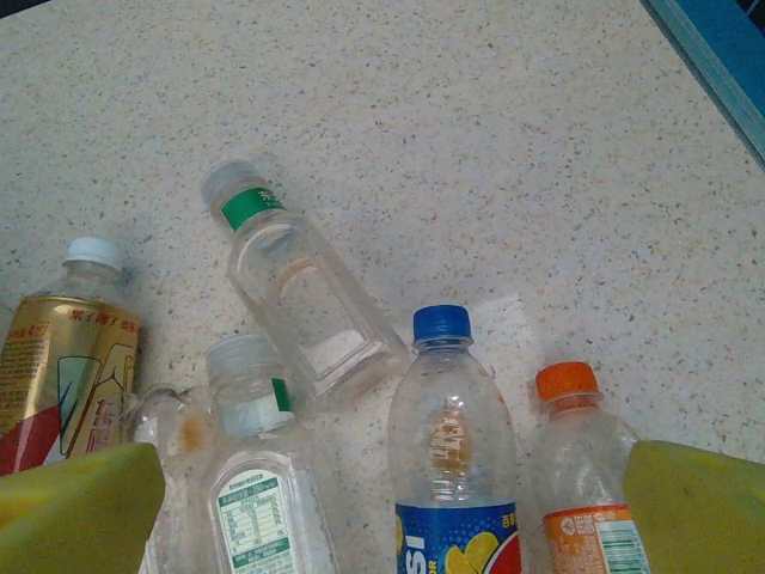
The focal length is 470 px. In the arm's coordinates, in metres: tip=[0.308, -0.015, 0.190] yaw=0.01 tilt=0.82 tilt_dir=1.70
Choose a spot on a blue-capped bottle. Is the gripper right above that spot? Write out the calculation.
Blue-capped bottle: pixel (454, 455)
Going straight down, the gripper lands at: (426, 465)
Error right in the picture: about 0.013 m
Error up in the picture: about 0.005 m
Picture right, in the arm's axes = (cos(yaw), sin(yaw)) = (cos(0.01), sin(0.01)) = (1.000, 0.010)
Picture up, in the arm's axes = (-sin(yaw), cos(yaw)) = (-0.010, 1.000)
Move = error right * picture right + error up * picture up = 0.013 * (1.000, 0.010) + 0.005 * (-0.010, 1.000) = (0.013, 0.005) m
Target = tip + move = (0.308, -0.015) + (0.013, 0.005) = (0.321, -0.010) m
Distance to move = sqrt(0.013^2 + 0.005^2) = 0.014 m
Lined up (within 0.02 m)? 0.014 < 0.02, so yes
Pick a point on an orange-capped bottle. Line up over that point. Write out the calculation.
Orange-capped bottle: pixel (582, 478)
Going straight down, the gripper lands at: (426, 465)
Error right in the picture: about 0.068 m
Error up in the picture: about -0.006 m
Picture right, in the arm's axes = (cos(yaw), sin(yaw)) = (cos(0.01), sin(0.01)) = (1.000, 0.010)
Picture up, in the arm's axes = (-sin(yaw), cos(yaw)) = (-0.010, 1.000)
Move = error right * picture right + error up * picture up = 0.068 * (1.000, 0.010) + (-0.006) * (-0.010, 1.000) = (0.068, -0.005) m
Target = tip + move = (0.308, -0.015) + (0.068, -0.005) = (0.376, -0.020) m
Distance to move = sqrt(0.068^2 + (-0.005)^2) = 0.068 m
Already lined up (within 0.02 m)? 0.068 >= 0.02, so no
